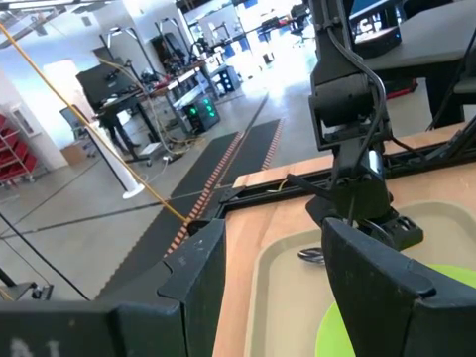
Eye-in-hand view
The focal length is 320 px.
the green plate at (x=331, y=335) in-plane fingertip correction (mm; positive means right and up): 101, -270
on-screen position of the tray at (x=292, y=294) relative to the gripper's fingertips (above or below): below
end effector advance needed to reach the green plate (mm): 221
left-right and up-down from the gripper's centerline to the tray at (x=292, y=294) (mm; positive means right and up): 64, -286
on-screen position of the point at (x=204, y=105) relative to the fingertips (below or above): above
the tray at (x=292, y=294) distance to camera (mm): 508
